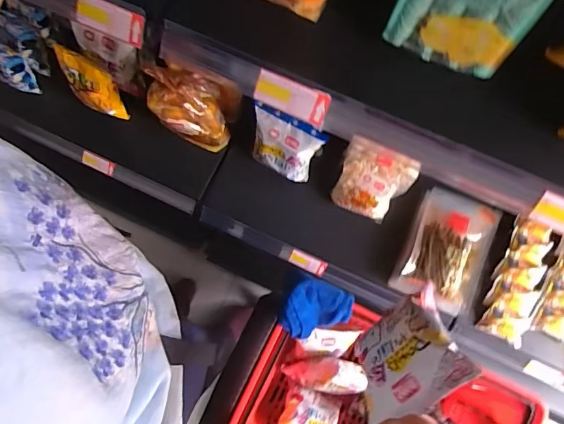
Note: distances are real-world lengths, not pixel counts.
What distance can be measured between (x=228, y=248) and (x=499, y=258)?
0.797 meters

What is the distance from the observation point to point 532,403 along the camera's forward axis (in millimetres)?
724

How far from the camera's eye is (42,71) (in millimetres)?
1071

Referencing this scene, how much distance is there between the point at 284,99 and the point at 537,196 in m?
0.320

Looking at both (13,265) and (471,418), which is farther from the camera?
(471,418)

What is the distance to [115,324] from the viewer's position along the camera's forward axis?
1.186ft

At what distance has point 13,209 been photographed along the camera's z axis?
1.043ft

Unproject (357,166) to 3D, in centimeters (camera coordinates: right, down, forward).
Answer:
(17.5, -10.4, 98.3)

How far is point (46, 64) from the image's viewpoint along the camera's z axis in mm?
1072

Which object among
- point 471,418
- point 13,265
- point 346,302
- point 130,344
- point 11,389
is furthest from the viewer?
point 471,418

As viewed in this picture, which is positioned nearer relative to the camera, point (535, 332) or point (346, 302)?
point (346, 302)

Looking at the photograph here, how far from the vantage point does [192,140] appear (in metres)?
1.058

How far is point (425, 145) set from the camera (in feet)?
1.682

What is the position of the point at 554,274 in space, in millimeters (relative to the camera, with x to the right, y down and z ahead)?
(657, 150, 1026)

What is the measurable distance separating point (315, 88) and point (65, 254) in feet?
1.075

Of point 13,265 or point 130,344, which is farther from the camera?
point 130,344

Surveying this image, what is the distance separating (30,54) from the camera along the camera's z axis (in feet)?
3.388

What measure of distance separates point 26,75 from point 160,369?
3.044 feet

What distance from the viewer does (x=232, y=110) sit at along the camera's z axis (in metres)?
1.072

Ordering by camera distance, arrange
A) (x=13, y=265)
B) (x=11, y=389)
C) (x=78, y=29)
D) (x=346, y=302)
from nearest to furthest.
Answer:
1. (x=11, y=389)
2. (x=13, y=265)
3. (x=346, y=302)
4. (x=78, y=29)

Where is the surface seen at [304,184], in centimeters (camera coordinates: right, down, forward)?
(5.7, -7.1, 108.9)

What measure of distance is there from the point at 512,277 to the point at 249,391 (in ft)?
2.269

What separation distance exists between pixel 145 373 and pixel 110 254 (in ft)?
0.380
